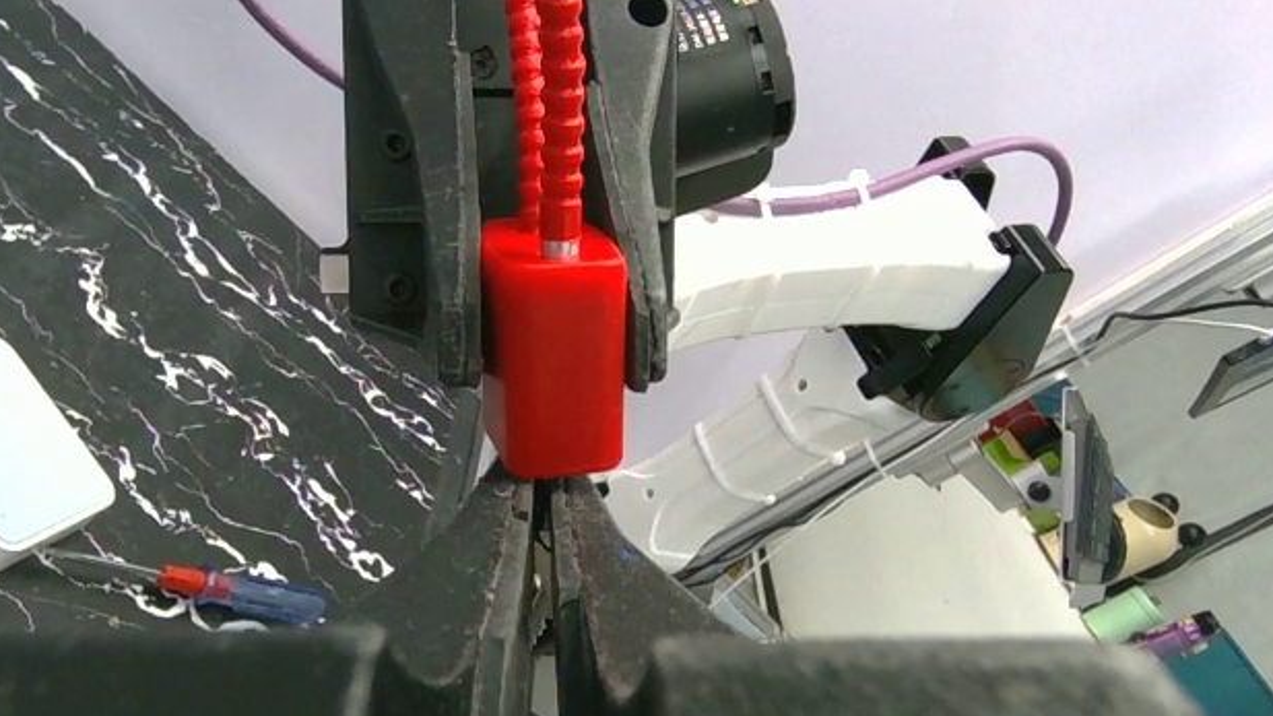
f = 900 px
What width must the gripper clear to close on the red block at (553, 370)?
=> 1.7cm
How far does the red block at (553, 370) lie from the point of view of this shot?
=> 11.8cm
